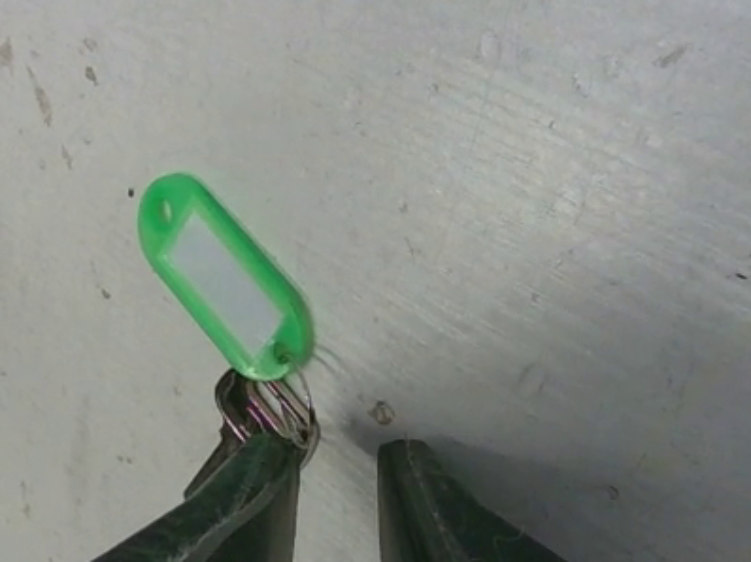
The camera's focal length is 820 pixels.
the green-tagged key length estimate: 1.9in
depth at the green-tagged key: 6.3in
